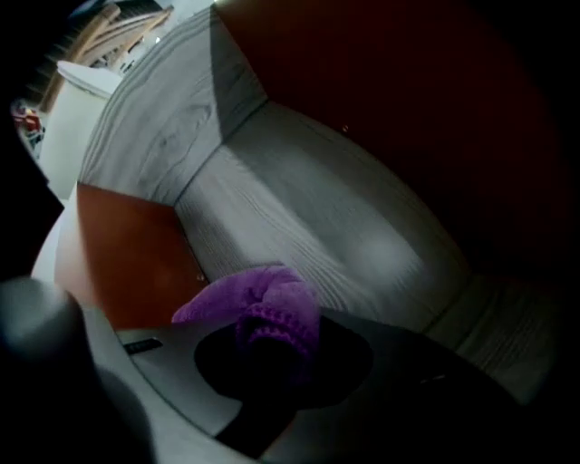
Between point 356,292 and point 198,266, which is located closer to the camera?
point 356,292

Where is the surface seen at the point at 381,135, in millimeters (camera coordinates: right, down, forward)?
(69, -72, 79)

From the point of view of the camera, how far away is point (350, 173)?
105 mm

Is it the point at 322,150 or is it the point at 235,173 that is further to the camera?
the point at 235,173

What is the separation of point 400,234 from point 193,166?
9.27 inches

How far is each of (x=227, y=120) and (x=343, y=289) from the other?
0.22 m

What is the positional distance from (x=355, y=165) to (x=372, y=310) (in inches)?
4.71

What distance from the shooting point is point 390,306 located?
0.277 ft

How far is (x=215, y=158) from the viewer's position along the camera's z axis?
151 mm

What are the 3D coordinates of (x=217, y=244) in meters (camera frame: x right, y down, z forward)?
(-0.078, 0.014, 0.136)

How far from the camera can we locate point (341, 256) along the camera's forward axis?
0.332 feet

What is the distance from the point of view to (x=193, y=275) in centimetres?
12.3

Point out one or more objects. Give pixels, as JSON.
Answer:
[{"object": "bunched purple cloth", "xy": [264, 304]}]

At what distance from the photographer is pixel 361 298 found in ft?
0.30

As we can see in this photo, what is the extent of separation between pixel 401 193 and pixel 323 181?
0.07 metres

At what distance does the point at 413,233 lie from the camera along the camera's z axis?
85mm

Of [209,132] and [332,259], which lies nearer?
[332,259]

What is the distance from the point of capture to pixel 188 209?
155mm
